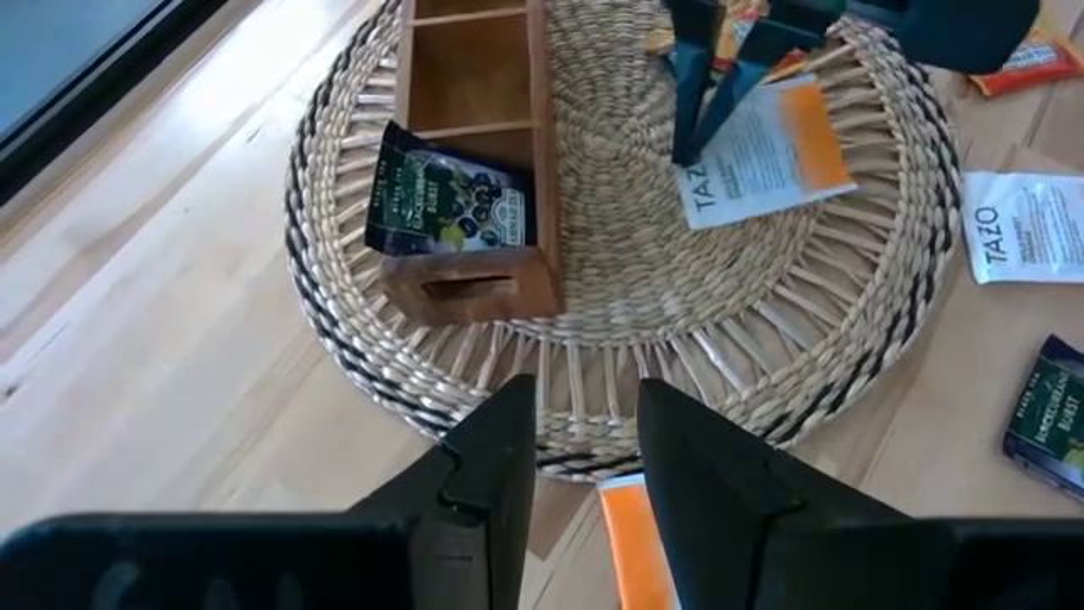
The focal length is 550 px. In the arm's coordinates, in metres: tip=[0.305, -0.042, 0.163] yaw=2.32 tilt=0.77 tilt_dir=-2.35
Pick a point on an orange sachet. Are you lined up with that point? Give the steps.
Orange sachet: at (630, 541)
Spot straight below the gripper: (583, 492)
Offset right in the image: about 0.020 m
Offset up in the image: about -0.021 m
Image right, in the arm's axes = (cos(yaw), sin(yaw)) = (cos(2.32), sin(2.32)) = (-0.681, 0.732)
Image up, in the arm's axes = (-sin(yaw), cos(yaw)) = (-0.732, -0.681)
Move = offset right * image right + offset up * image up = 0.020 * (-0.681, 0.732) + (-0.021) * (-0.732, -0.681) = (0.002, 0.029) m
Goal = tip + move = (0.305, -0.042) + (0.002, 0.029) = (0.307, -0.013) m
Length of the move = sqrt(0.002^2 + 0.029^2) = 0.029 m
Lined up (within 0.02 m)? 0.029 >= 0.02, so no
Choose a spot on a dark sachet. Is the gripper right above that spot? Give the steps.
Dark sachet: at (439, 194)
Spot straight below the gripper: (583, 492)
Offset right in the image: about -0.065 m
Offset up in the image: about 0.126 m
Image right, in the arm's axes = (cos(yaw), sin(yaw)) = (cos(2.32), sin(2.32)) = (-0.681, 0.732)
Image up, in the arm's axes = (-sin(yaw), cos(yaw)) = (-0.732, -0.681)
Move = offset right * image right + offset up * image up = -0.065 * (-0.681, 0.732) + 0.126 * (-0.732, -0.681) = (-0.048, -0.133) m
Goal = tip + move = (0.305, -0.042) + (-0.048, -0.133) = (0.257, -0.175) m
Length of the move = sqrt((-0.048)^2 + (-0.133)^2) = 0.141 m
Lined up (within 0.02 m)? 0.141 >= 0.02, so no
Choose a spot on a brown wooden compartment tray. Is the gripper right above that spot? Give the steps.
Brown wooden compartment tray: at (475, 102)
Spot straight below the gripper: (583, 492)
Offset right in the image: about -0.059 m
Offset up in the image: about 0.214 m
Image right, in the arm's axes = (cos(yaw), sin(yaw)) = (cos(2.32), sin(2.32)) = (-0.681, 0.732)
Image up, in the arm's axes = (-sin(yaw), cos(yaw)) = (-0.732, -0.681)
Move = offset right * image right + offset up * image up = -0.059 * (-0.681, 0.732) + 0.214 * (-0.732, -0.681) = (-0.116, -0.189) m
Goal = tip + move = (0.305, -0.042) + (-0.116, -0.189) = (0.189, -0.231) m
Length of the move = sqrt((-0.116)^2 + (-0.189)^2) = 0.222 m
Lined up (within 0.02 m)? 0.222 >= 0.02, so no
